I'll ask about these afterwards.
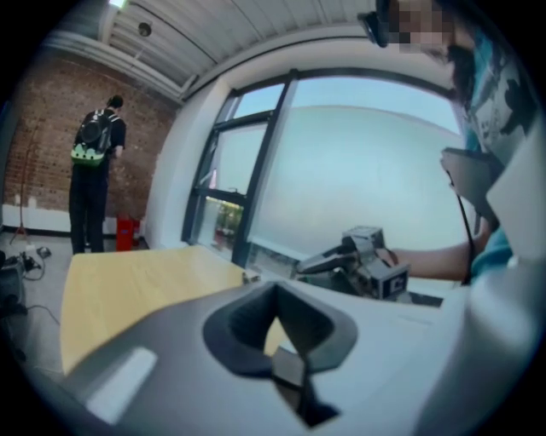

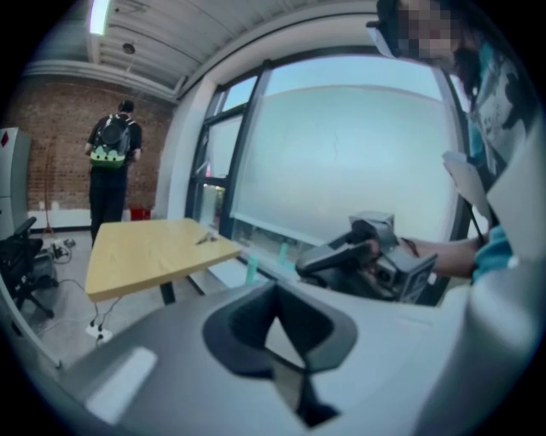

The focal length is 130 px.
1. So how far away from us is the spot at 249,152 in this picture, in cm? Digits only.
114.2
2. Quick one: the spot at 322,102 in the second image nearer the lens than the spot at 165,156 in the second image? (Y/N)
Y
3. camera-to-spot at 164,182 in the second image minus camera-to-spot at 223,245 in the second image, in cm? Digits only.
98.6
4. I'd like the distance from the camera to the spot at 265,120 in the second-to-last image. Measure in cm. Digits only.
103.7
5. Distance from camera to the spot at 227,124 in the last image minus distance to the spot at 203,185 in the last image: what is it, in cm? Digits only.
-34.2
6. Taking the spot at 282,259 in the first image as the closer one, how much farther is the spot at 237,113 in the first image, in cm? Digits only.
33.8
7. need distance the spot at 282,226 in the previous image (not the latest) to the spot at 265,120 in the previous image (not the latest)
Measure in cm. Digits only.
99.2
